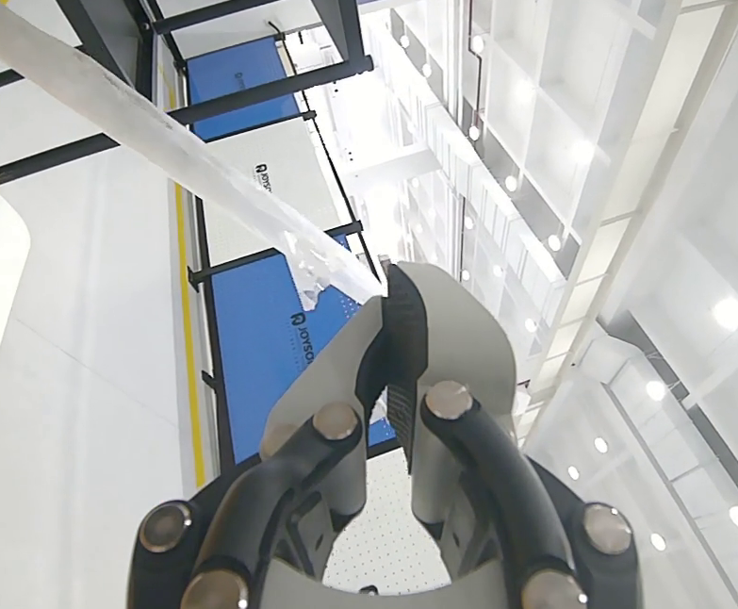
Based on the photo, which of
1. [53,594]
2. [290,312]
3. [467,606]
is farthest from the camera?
[290,312]

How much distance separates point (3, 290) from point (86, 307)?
140.3cm

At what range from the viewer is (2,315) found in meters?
0.468

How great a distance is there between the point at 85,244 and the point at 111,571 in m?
1.154

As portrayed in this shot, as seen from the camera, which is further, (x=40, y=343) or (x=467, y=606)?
(x=40, y=343)

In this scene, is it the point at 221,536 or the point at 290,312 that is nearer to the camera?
the point at 221,536

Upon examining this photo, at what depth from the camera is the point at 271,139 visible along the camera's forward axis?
10.614 ft

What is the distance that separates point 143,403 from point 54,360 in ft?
1.615

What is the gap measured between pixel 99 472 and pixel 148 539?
1.727 m

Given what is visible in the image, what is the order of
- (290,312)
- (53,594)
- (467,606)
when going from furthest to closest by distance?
(290,312) > (53,594) > (467,606)

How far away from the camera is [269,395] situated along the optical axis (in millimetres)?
2484

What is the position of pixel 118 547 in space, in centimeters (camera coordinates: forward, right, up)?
(147.7, -77.7, -75.9)

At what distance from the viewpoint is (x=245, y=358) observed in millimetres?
2592

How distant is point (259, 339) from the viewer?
2636mm

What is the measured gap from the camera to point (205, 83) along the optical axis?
134.65 inches

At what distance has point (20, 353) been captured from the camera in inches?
52.60

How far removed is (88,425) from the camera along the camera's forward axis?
5.031 ft

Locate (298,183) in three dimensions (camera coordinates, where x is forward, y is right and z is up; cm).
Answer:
(304.1, -49.7, 75.6)

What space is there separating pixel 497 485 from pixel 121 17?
909 millimetres

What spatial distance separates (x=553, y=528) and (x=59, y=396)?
1.702 m

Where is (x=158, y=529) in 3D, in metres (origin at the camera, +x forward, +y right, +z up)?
(0.076, -0.034, -0.037)

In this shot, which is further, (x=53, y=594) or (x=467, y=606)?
(x=53, y=594)

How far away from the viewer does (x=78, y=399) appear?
1519mm
